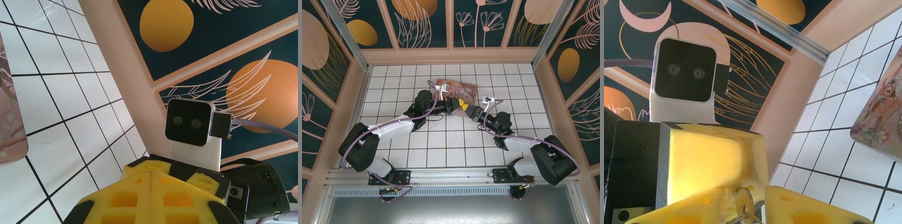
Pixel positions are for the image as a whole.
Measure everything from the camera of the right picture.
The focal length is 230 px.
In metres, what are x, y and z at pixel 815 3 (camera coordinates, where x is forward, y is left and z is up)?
(0.682, -0.180, 0.314)

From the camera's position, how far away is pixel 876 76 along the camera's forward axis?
18.83 inches

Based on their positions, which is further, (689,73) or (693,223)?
(689,73)

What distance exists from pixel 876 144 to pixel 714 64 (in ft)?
0.62

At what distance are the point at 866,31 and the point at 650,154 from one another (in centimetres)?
64.8

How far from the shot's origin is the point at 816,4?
0.69 metres

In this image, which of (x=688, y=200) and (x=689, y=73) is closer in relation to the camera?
(x=688, y=200)

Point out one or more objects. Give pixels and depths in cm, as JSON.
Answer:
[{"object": "key", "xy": [743, 203], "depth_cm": 9.0}, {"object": "pink illustrated tin", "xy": [900, 103], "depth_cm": 25.0}]

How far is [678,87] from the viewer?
0.16 metres

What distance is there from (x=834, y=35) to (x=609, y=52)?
2.362 feet

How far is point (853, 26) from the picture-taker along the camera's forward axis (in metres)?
0.69

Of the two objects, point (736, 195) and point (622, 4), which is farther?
point (622, 4)

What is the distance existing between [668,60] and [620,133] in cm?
5.7

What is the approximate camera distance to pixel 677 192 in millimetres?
93

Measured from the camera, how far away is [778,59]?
2.766ft

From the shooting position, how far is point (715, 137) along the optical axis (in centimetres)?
9.5

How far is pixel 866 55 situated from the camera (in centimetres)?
56.0

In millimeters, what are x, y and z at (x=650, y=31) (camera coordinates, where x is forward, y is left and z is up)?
(745, 339, 265)
